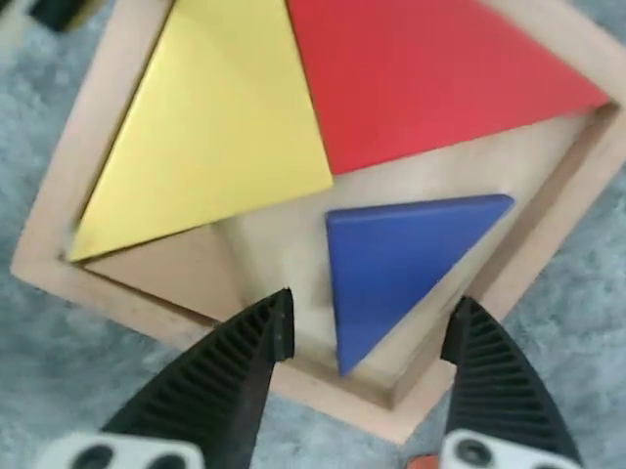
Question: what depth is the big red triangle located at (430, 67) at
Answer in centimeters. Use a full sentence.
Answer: The big red triangle located at (430, 67) lies at roughly 10.0 centimeters from the camera.

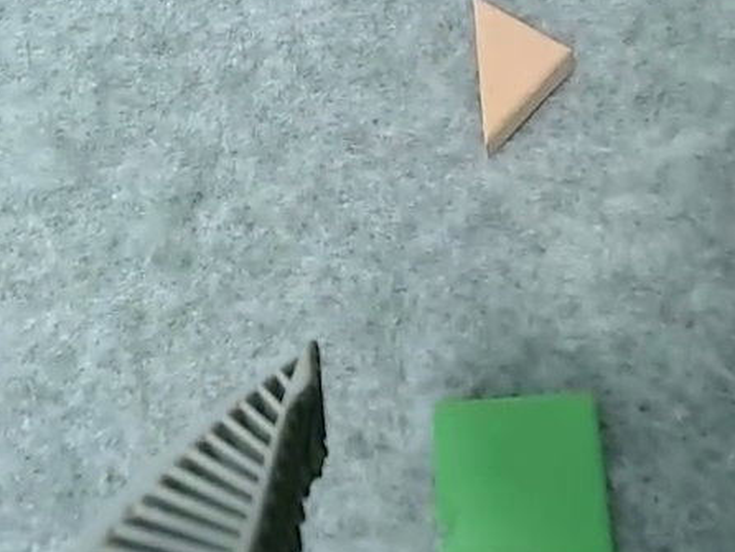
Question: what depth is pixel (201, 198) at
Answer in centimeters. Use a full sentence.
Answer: Pixel (201, 198) lies at roughly 21.2 centimeters from the camera.

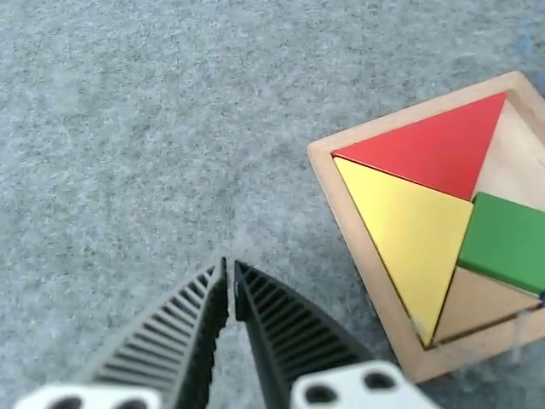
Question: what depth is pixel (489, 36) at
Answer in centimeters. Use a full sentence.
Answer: Pixel (489, 36) lies at roughly 22.8 centimeters from the camera.

